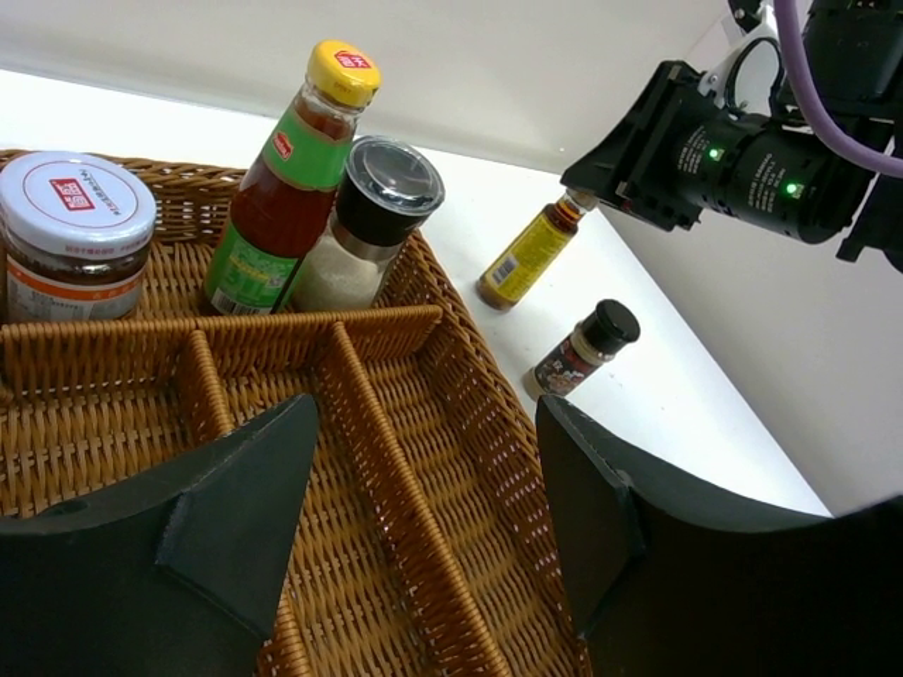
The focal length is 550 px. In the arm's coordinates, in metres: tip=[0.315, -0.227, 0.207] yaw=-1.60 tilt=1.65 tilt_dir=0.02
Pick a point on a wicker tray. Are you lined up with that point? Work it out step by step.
Wicker tray: pixel (425, 564)
Where the gripper would land if it went straight down: (248, 616)
Error right in the image ~ 0.078 m
Error up in the image ~ 0.029 m
Image right, in the arm's axes = (cos(yaw), sin(yaw)) = (cos(-1.60), sin(-1.60)) = (-0.029, -1.000)
Image up, in the arm's axes = (-sin(yaw), cos(yaw)) = (1.000, -0.029)
Move = error right * image right + error up * image up = 0.078 * (-0.029, -1.000) + 0.029 * (1.000, -0.029) = (0.027, -0.079) m
New position = tip + move = (0.315, -0.227) + (0.027, -0.079) = (0.342, -0.306) m
Length of the move = sqrt(0.027**2 + (-0.079)**2) = 0.083 m
Lined up (within 0.02 m)? 0.083 >= 0.02, so no
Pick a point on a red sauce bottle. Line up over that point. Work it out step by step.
Red sauce bottle: pixel (280, 205)
Where the gripper would land if it went straight down: (248, 616)
Error right in the image ~ -0.055 m, ignoring height (the point only appears right of the landing spot because of the viewpoint)
Error up in the image ~ 0.158 m
Image right, in the arm's axes = (cos(yaw), sin(yaw)) = (cos(-1.60), sin(-1.60)) = (-0.029, -1.000)
Image up, in the arm's axes = (-sin(yaw), cos(yaw)) = (1.000, -0.029)
Move = error right * image right + error up * image up = -0.055 * (-0.029, -1.000) + 0.158 * (1.000, -0.029) = (0.160, 0.050) m
New position = tip + move = (0.315, -0.227) + (0.160, 0.050) = (0.475, -0.177) m
Length of the move = sqrt(0.160**2 + 0.050**2) = 0.168 m
Lined up before the move (within 0.02 m)? 0.168 >= 0.02, so no
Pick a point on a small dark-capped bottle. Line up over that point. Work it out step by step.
Small dark-capped bottle: pixel (597, 339)
Where the gripper would land if it went straight down: (248, 616)
Error right in the image ~ 0.197 m
Error up in the image ~ 0.212 m
Image right, in the arm's axes = (cos(yaw), sin(yaw)) = (cos(-1.60), sin(-1.60)) = (-0.029, -1.000)
Image up, in the arm's axes = (-sin(yaw), cos(yaw)) = (1.000, -0.029)
Move = error right * image right + error up * image up = 0.197 * (-0.029, -1.000) + 0.212 * (1.000, -0.029) = (0.206, -0.203) m
New position = tip + move = (0.315, -0.227) + (0.206, -0.203) = (0.521, -0.430) m
Length of the move = sqrt(0.206**2 + (-0.203)**2) = 0.289 m
Lined up before the move (within 0.02 m)? 0.289 >= 0.02, so no
